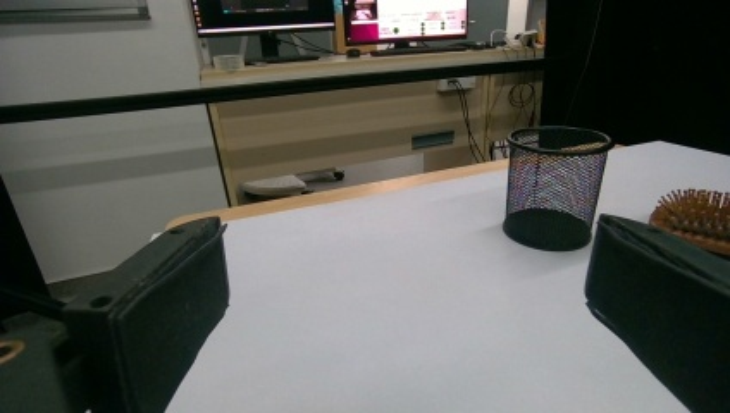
Tell me the actual length of the cup at <555, 184>. Answer: I'd say 12.6cm.
What's the camera's distance to the cup at <555, 184>? Answer: Estimated at 32.4cm.
